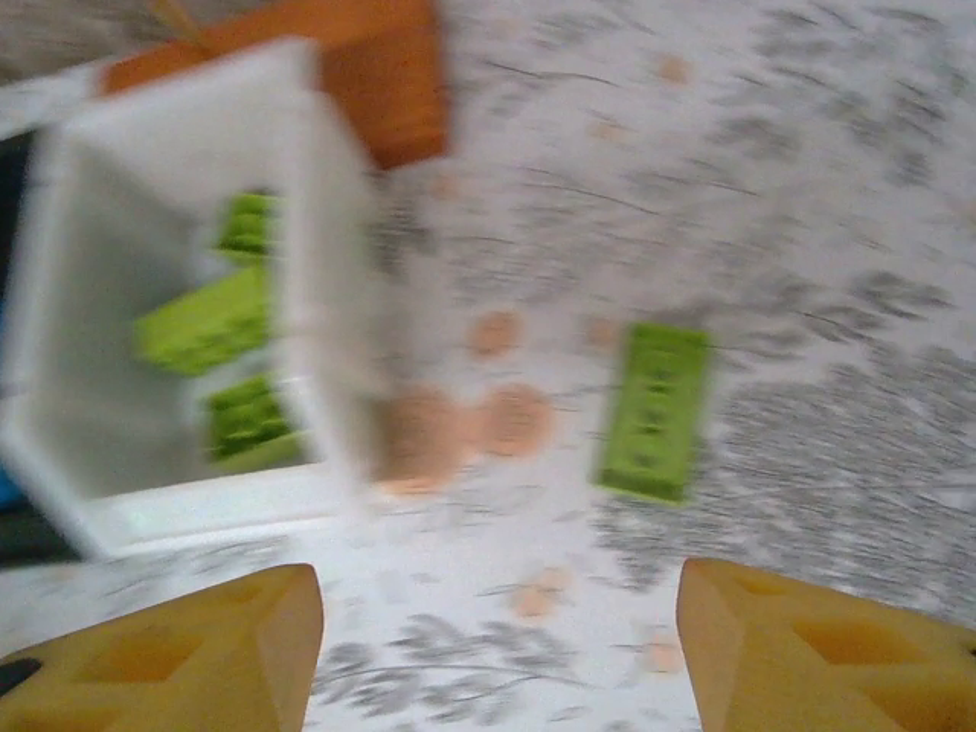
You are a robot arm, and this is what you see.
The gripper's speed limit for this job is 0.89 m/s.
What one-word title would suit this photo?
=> Bricks
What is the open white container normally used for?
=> Holding small items
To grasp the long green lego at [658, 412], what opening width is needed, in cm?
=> 3.2 centimeters
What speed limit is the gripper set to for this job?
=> The gripper's speed limit is 0.89 m/s.
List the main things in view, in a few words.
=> Green toy bricks, white container, patterned cloth, yellow gripper fingers, orange object
